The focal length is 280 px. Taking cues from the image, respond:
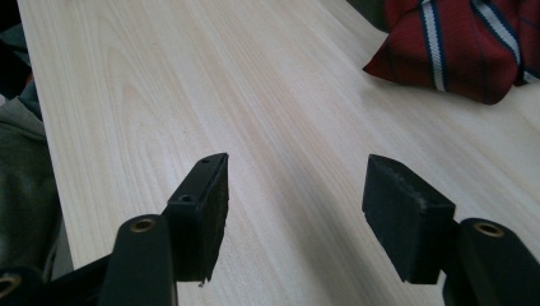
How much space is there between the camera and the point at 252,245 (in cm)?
14.5

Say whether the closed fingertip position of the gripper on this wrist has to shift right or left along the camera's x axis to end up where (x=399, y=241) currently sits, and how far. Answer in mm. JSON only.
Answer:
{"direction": "right", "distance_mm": 28}

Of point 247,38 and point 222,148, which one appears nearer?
point 222,148

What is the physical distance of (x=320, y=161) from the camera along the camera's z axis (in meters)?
0.151

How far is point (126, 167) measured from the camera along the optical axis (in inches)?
6.94

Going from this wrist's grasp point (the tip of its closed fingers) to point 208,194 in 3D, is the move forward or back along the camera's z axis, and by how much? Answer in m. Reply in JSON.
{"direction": "back", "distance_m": 0.036}

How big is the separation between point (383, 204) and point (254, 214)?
0.079 m

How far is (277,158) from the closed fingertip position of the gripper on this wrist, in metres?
0.045

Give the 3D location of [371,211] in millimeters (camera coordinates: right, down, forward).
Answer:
(36, 20, 96)

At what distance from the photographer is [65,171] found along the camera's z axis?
186 mm

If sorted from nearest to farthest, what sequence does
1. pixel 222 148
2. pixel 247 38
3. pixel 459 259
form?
pixel 459 259, pixel 222 148, pixel 247 38

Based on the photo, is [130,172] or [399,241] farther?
[130,172]

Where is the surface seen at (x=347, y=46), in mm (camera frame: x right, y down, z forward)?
(48, -66, 171)

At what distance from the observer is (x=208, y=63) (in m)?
0.188

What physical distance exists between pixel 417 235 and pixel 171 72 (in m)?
0.180

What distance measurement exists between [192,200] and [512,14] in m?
0.166

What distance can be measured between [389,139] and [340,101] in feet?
0.113

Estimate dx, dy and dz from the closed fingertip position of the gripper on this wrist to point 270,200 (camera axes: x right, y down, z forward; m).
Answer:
(-0.008, 0.017, 0.038)

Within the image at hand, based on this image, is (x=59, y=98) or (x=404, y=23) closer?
(x=404, y=23)

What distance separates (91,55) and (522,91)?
285 millimetres

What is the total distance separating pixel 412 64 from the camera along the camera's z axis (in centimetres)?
13.4

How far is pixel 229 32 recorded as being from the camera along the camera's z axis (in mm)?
193

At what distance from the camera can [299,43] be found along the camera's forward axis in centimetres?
17.8

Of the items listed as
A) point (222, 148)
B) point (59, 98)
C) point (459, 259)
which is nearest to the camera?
point (459, 259)

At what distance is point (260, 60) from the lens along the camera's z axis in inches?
7.10

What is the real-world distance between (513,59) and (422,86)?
38 mm

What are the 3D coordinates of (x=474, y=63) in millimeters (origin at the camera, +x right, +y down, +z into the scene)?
(95, -42, 127)
